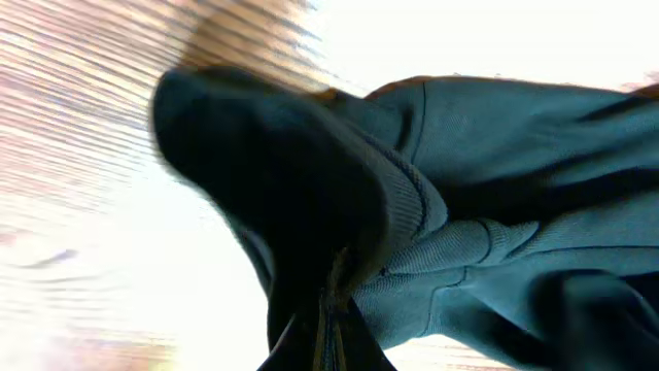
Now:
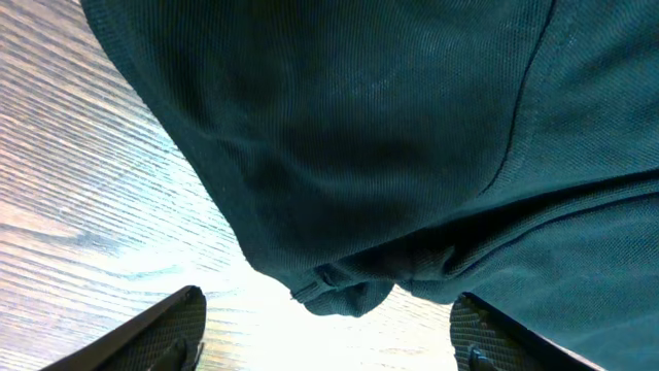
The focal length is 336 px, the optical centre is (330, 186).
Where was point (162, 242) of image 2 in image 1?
[51, 229]
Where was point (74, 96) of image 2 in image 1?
out of view
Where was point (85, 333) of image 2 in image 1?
[14, 330]
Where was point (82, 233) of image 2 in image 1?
out of view
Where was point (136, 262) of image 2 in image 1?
[35, 251]
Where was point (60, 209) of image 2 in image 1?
out of view
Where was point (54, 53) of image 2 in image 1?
out of view
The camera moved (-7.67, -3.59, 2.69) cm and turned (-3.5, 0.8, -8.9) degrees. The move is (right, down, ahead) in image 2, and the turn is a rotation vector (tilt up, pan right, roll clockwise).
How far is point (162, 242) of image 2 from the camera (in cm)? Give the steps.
In image 1: (51, 229)
Lens distortion: small
Corrected for the turn = (51, 229) rotated by (3.5, -0.8, 8.9) degrees = (42, 164)
Parallax in x = 42 − 162 = -120 px
Pixels from centre = 42 − 330 = -288 px
Depth = (focal length × move right − pixels from centre × move ahead) ÷ parallax = (336 × (-7.67) − (-288) × 2.69) ÷ (-120) = (-2577.12 − (-774.72)) ÷ (-120) = -1802.4 ÷ (-120) = 15.0 cm
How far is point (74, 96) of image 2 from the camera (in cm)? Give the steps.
In image 1: out of view, so can't triangulate
Estimated depth ≈ 10.9 cm
